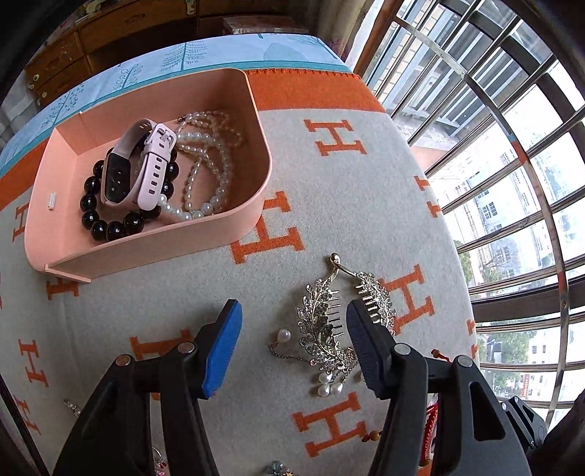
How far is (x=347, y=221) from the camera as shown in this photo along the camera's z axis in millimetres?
158

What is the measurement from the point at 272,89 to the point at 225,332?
217 mm

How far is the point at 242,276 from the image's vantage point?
0.135m

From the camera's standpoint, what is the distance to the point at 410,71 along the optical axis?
704 mm

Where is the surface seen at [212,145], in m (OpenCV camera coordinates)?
(-0.058, -0.076, 0.148)

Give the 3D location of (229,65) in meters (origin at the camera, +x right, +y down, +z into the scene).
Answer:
(-0.072, -0.213, 0.191)

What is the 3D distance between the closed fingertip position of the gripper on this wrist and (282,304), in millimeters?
7

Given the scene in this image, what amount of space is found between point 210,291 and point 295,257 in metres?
0.058

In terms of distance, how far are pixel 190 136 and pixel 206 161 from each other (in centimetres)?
2.6

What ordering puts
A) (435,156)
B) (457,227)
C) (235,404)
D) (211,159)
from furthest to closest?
(435,156) → (457,227) → (211,159) → (235,404)

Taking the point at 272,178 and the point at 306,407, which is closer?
the point at 306,407

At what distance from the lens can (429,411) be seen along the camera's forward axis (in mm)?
125

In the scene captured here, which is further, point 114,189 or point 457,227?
point 457,227

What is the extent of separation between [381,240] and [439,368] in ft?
0.363

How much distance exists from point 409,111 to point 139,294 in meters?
1.413

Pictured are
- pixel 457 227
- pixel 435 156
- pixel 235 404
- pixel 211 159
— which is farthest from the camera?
pixel 435 156

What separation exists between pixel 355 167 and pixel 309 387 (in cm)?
16.8

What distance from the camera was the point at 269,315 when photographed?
0.132 metres

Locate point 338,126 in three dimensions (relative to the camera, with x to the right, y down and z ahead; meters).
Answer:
(0.043, -0.112, 0.183)

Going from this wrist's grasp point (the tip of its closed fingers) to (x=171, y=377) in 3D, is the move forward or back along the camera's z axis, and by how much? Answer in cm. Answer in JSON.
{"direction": "back", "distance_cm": 7.4}

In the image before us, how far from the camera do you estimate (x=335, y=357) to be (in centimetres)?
12.2

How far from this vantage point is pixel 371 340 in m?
0.080

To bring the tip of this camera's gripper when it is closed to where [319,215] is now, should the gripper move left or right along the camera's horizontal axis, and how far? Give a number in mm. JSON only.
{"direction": "right", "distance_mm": 20}

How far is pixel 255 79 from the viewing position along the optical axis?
185 millimetres

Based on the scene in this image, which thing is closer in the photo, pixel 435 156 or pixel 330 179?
pixel 330 179

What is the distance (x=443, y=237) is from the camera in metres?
0.174

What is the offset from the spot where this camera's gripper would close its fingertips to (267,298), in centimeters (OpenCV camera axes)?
(-1.4, -0.4, 0.4)
